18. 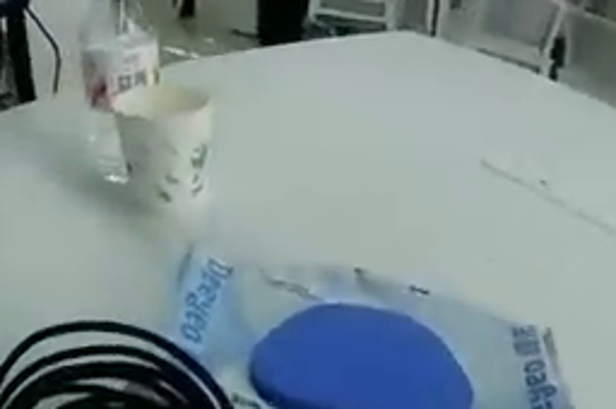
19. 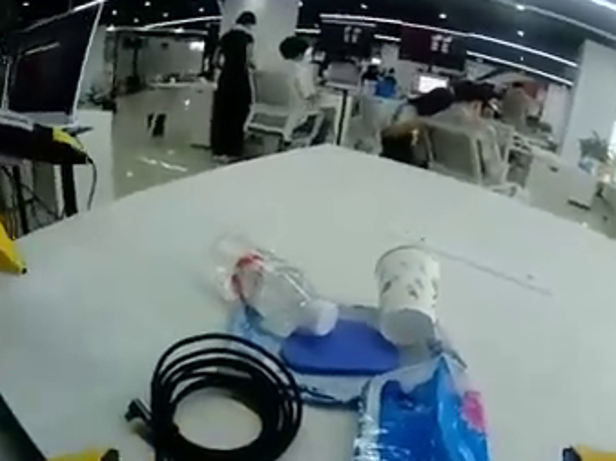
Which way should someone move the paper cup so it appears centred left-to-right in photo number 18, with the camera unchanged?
right
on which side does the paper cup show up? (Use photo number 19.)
right
